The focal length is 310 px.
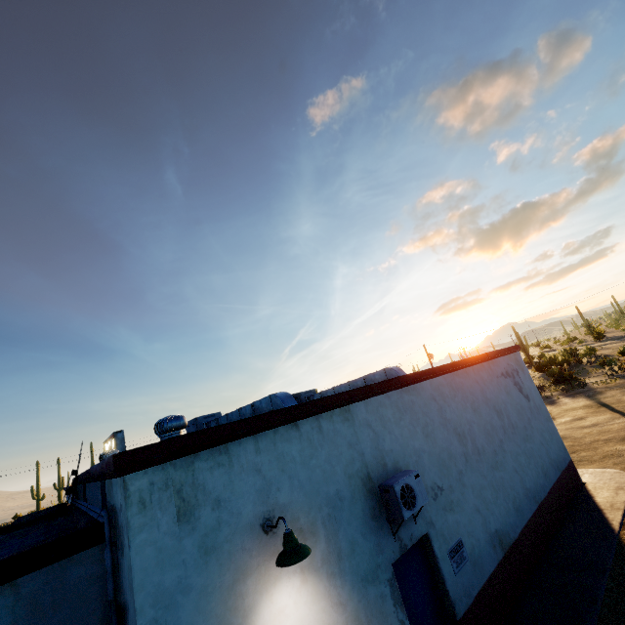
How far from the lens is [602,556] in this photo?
282 inches

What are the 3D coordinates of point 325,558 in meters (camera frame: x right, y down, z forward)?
(0.19, 3.60, 4.59)

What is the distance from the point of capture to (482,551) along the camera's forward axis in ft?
21.6

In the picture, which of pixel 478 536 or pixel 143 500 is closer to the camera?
pixel 143 500

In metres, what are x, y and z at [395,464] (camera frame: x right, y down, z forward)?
(1.64, 2.98, 6.13)

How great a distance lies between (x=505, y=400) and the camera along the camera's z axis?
9938mm

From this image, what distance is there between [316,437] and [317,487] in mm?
755

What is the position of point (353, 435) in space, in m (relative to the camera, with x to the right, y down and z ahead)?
(0.75, 2.27, 5.80)

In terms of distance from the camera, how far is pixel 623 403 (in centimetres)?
1927

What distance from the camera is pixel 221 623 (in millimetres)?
3582

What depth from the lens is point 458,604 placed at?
5652 millimetres

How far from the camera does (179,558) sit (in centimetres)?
360

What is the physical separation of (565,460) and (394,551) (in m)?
9.26

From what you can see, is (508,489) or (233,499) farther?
(508,489)

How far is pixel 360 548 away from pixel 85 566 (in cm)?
393

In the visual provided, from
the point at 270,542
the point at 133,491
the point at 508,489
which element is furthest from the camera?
the point at 508,489

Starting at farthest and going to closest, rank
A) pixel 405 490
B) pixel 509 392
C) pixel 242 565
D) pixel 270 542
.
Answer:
pixel 509 392
pixel 405 490
pixel 270 542
pixel 242 565

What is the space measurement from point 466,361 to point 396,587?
6.08 meters

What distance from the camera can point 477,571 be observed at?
625 cm

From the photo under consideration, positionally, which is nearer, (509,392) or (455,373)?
(455,373)

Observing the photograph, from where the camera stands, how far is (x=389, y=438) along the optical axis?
630cm

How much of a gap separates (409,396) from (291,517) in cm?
384

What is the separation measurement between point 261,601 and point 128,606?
1.51m
